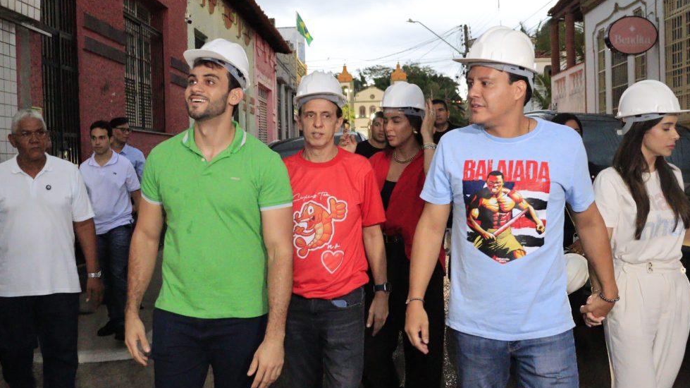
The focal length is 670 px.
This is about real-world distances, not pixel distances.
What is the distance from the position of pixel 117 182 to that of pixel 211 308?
4.11 m

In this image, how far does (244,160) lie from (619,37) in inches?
617

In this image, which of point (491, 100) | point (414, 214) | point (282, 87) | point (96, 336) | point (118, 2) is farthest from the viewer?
point (282, 87)

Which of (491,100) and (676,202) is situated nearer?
(491,100)

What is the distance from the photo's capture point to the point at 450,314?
2802mm

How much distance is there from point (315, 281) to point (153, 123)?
10.4 metres

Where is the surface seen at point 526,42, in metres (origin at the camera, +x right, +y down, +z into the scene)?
(0.75, -0.63, 2.78)

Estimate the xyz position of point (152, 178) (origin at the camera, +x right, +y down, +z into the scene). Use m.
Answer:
(-0.83, -0.07, 2.87)

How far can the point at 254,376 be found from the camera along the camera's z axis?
283 centimetres

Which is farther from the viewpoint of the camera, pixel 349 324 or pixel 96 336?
pixel 96 336

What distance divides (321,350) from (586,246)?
1.33 metres

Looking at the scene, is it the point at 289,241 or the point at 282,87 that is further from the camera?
the point at 282,87

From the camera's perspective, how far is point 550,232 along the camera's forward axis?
265cm

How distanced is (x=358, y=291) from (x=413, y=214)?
71 centimetres

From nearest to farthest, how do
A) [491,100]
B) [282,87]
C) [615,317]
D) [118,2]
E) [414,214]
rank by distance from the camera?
[491,100]
[615,317]
[414,214]
[118,2]
[282,87]

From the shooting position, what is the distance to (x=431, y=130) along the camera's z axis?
397 cm

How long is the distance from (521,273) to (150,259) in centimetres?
157

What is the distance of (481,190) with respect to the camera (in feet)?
8.76

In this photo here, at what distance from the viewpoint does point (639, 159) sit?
3.44m

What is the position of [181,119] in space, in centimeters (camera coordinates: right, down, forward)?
(-336, -153, 1367)

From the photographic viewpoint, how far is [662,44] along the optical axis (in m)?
16.5

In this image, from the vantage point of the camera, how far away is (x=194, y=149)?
285 centimetres

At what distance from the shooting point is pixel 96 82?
943 cm
